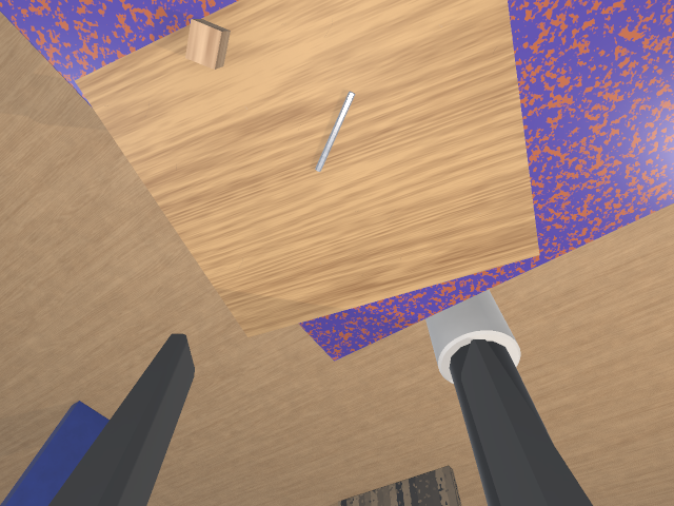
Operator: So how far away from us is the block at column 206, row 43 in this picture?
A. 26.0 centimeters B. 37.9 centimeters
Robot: A. 26.0 centimeters
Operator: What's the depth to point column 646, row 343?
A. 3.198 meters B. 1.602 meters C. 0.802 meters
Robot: B. 1.602 meters
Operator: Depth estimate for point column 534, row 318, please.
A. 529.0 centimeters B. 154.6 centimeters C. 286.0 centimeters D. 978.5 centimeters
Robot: B. 154.6 centimeters
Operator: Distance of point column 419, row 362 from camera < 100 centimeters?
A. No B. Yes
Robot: A. No
